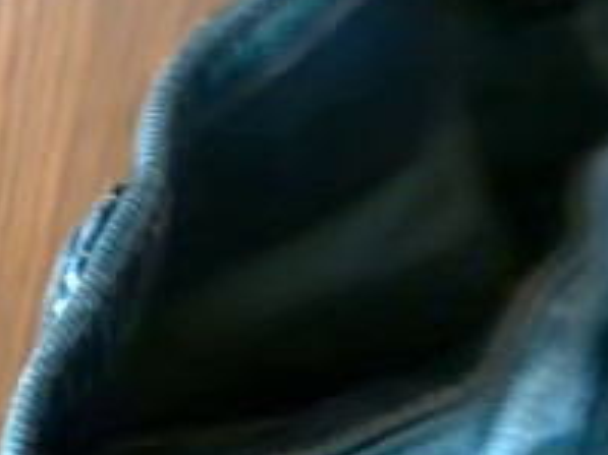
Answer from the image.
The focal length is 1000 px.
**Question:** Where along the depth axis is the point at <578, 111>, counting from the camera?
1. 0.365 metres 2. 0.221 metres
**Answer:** 2. 0.221 metres

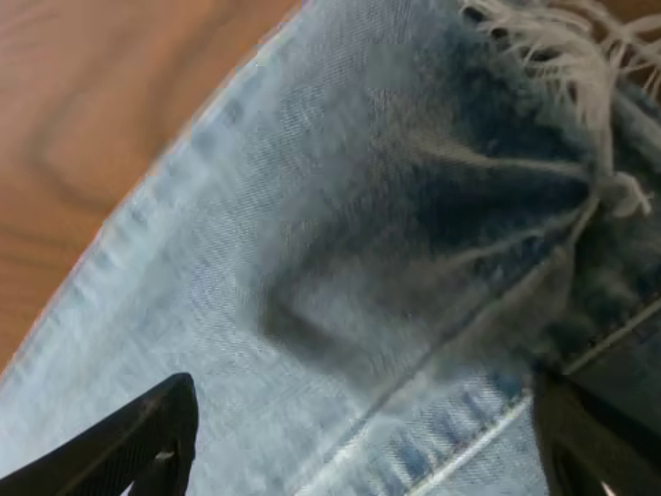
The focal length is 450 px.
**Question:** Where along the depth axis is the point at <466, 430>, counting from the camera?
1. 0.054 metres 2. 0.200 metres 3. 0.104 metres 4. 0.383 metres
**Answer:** 3. 0.104 metres

